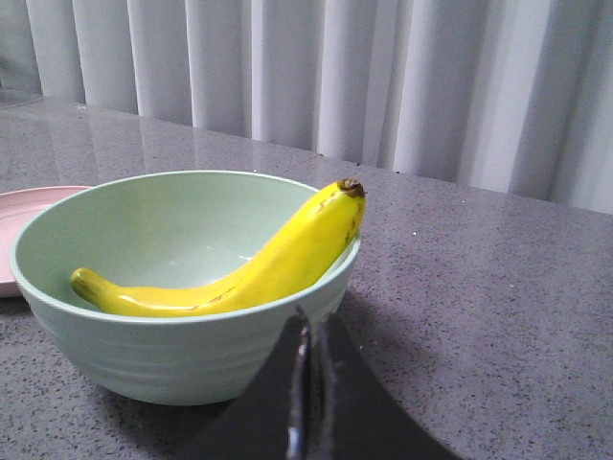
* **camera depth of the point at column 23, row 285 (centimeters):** 22
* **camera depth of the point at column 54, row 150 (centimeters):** 71
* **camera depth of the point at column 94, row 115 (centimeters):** 94
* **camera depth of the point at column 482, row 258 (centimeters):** 46
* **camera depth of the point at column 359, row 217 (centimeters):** 28
